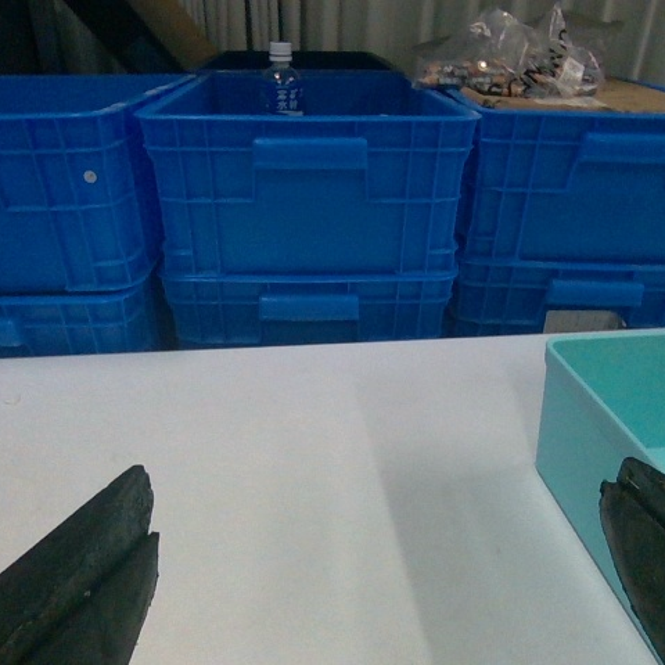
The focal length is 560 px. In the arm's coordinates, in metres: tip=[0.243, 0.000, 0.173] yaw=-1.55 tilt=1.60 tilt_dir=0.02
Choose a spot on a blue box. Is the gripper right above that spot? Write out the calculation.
Blue box: at (568, 431)
Spot straight below the gripper: below the image
Gap right in the image ≈ 0.137 m
Gap up in the image ≈ 0.199 m
Image right, in the arm's axes = (cos(yaw), sin(yaw)) = (cos(-1.55), sin(-1.55)) = (0.021, -1.000)
Image up, in the arm's axes = (-sin(yaw), cos(yaw)) = (1.000, 0.021)
Move = gap right × image right + gap up × image up = 0.137 × (0.021, -1.000) + 0.199 × (1.000, 0.021) = (0.202, -0.133) m
Target = tip + move = (0.243, 0.000) + (0.202, -0.133) = (0.445, -0.133) m
Length of the move = √(0.202² + (-0.133)²) = 0.242 m
Lined up (within 0.02 m)? 0.242 ≥ 0.02, so no
